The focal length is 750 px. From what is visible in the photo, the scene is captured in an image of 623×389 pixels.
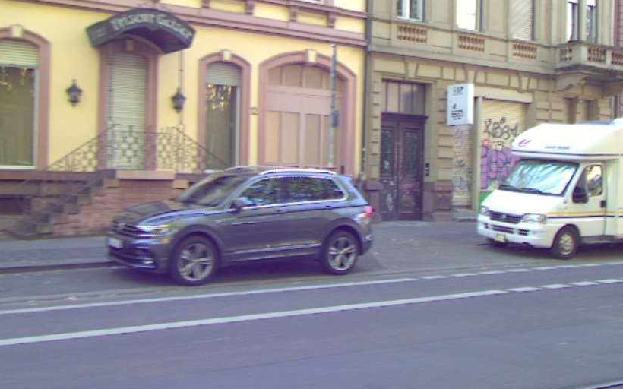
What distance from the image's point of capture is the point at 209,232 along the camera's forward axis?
11077 mm

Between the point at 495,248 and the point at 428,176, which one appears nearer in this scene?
the point at 495,248

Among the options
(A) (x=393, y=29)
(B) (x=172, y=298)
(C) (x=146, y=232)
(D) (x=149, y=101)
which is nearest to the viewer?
(B) (x=172, y=298)

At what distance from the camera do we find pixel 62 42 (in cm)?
1565

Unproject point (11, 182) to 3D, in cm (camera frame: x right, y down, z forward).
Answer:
(-620, -23, 1508)

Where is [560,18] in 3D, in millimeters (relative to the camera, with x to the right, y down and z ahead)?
(7979, -5454, 24522)

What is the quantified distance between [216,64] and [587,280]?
33.1 ft

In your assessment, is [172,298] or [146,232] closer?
[172,298]

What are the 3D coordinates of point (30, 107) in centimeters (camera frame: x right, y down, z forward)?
(-597, -176, 1545)

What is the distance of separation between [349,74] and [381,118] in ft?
5.72

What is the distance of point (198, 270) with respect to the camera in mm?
10871

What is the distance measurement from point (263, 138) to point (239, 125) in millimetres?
900

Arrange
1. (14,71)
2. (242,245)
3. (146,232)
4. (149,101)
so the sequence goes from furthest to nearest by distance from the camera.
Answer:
1. (149,101)
2. (14,71)
3. (242,245)
4. (146,232)

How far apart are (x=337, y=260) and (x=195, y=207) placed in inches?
110

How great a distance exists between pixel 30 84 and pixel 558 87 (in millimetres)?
16769

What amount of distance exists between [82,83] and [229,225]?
6673mm

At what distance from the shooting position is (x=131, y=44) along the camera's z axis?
651 inches

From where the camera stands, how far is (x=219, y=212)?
11.0m

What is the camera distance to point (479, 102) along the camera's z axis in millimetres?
23248

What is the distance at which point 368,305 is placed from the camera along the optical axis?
886cm

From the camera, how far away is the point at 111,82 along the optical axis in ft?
54.2

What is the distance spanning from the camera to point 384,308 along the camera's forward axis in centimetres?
866

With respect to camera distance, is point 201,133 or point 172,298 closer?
point 172,298
